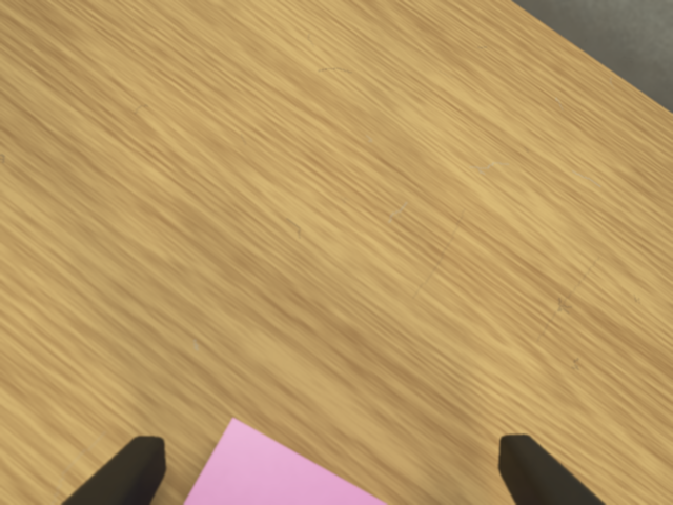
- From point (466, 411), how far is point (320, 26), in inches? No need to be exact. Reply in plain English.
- Around 7 in, point to point.
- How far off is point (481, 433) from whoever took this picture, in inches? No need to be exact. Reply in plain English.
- The camera is 6 in from point (481, 433).
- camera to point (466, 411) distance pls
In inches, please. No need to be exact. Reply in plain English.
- Maybe 6 in.
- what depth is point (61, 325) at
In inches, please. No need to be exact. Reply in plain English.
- The camera is 6 in from point (61, 325).
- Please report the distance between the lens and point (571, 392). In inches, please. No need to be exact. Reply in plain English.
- Its depth is about 7 in.
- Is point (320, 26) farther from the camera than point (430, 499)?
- Yep
